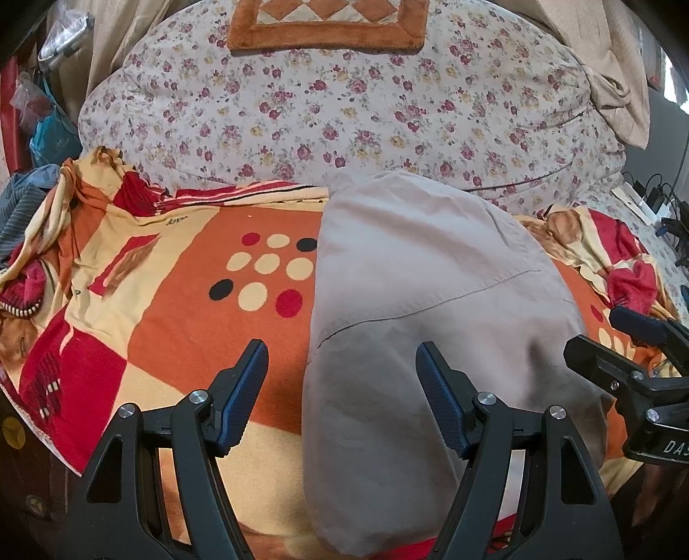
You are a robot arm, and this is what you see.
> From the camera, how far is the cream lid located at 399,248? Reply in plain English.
No cream lid in view, so I can't say.
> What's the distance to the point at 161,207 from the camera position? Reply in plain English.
The camera sees the point at 161,207 at a depth of 42.6 cm.
